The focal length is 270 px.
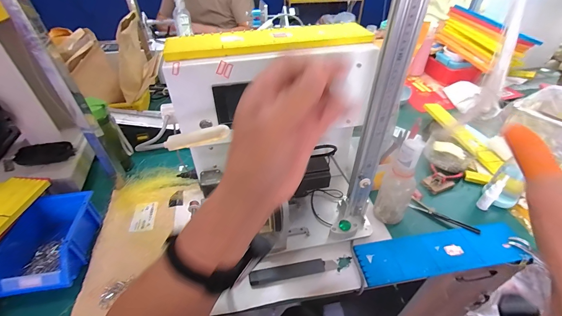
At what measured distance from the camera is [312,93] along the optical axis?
0.22 m

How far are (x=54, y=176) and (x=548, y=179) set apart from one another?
874 mm

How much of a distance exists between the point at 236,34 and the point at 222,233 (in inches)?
14.95

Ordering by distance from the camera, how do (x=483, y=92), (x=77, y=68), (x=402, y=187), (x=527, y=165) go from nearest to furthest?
(x=527, y=165)
(x=402, y=187)
(x=77, y=68)
(x=483, y=92)

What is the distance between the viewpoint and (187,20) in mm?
1161

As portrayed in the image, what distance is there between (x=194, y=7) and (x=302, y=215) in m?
1.56

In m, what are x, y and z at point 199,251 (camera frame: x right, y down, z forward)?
(-0.071, 0.081, 0.239)

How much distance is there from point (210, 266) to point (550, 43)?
1.58 metres

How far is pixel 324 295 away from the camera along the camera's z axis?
1.671 ft

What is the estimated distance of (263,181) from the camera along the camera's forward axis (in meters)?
0.21

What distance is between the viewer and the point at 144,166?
2.518 feet

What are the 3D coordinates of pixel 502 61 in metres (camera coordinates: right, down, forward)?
(0.765, -0.335, 0.947)

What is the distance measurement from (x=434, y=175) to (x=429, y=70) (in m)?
0.68

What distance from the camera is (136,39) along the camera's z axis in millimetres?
852

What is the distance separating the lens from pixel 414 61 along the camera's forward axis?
1138mm

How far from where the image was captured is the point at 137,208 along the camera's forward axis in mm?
657

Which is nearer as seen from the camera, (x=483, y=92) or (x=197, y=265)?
(x=197, y=265)

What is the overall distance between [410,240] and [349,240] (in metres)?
0.13

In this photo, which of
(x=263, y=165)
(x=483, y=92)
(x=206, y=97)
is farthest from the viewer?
(x=483, y=92)

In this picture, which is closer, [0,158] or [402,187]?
[402,187]

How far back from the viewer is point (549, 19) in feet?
3.43

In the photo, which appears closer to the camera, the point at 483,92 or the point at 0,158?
the point at 0,158

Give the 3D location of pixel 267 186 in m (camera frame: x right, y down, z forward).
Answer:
(-0.011, 0.022, 0.213)
